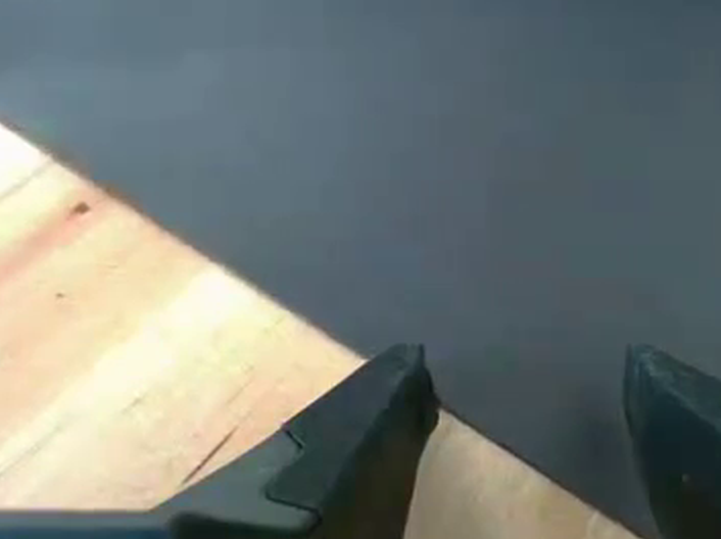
TCP correction for the dark grey sheet near (550, 127) = right 1.0 centimetres, up 3.3 centimetres
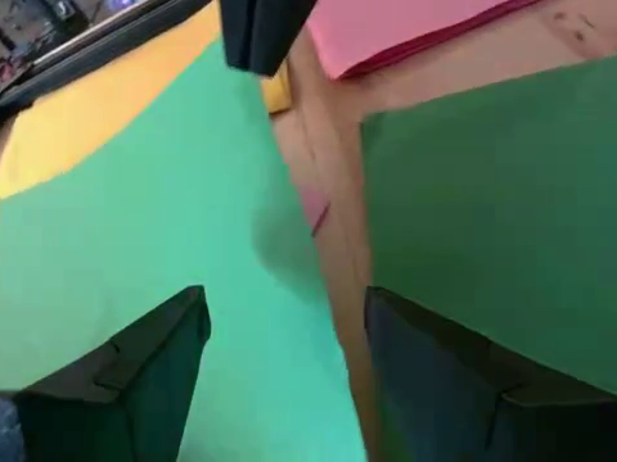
TCP correction for the pink sheet near (369, 32) = right 6.3 centimetres, up 8.5 centimetres
